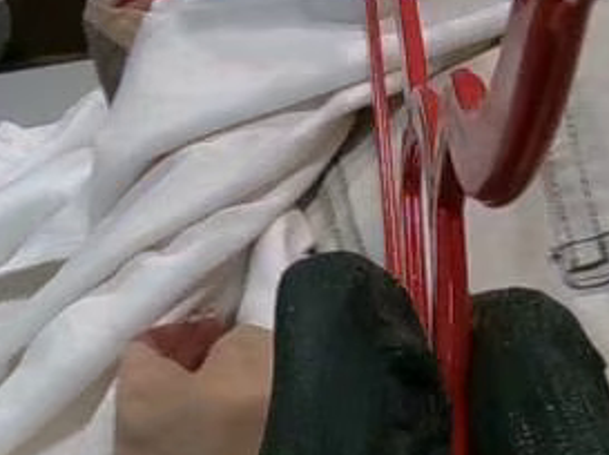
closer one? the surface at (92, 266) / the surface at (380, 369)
surface at (380, 369)

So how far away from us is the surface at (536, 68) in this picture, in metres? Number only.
0.053

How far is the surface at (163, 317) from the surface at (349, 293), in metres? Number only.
0.159

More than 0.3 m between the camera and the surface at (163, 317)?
No.

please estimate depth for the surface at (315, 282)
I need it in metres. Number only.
0.088

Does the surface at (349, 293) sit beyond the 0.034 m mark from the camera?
Yes.

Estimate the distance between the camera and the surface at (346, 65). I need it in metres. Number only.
0.268

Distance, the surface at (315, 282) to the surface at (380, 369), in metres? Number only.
0.018

